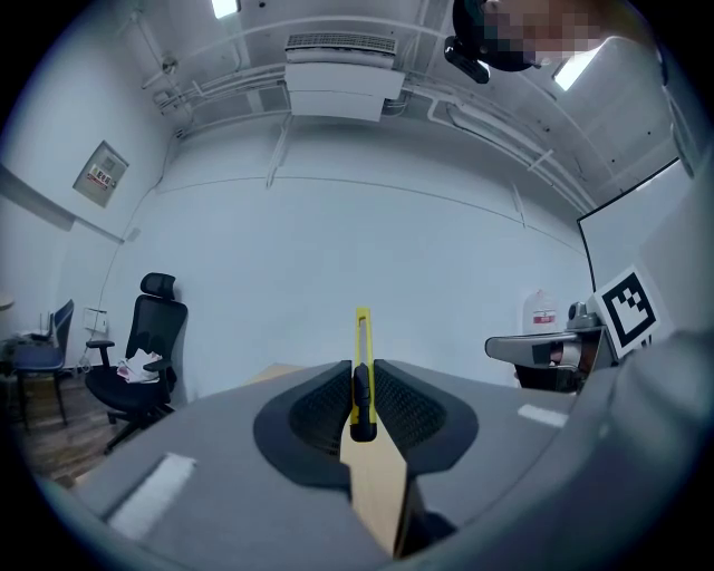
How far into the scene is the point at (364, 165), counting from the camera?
Estimated at 1.246m.
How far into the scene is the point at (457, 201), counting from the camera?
Estimated at 1.280m.
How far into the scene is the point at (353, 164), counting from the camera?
Estimated at 1.238m.
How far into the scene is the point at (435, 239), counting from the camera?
Estimated at 1.166m.
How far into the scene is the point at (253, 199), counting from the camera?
Estimated at 1.085m.
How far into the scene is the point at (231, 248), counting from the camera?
Estimated at 0.995m.
